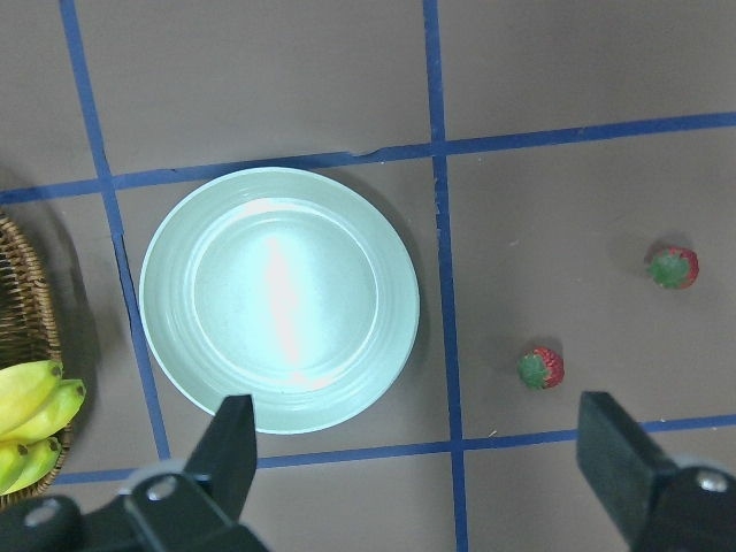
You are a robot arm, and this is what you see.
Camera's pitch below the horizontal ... 75°
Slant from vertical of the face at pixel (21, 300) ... 72°
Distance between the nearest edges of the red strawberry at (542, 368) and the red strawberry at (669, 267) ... 8.7 cm
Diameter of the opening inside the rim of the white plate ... 18.8 cm
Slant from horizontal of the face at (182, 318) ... 22°
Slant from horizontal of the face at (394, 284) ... 24°
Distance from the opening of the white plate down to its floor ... 1.8 cm
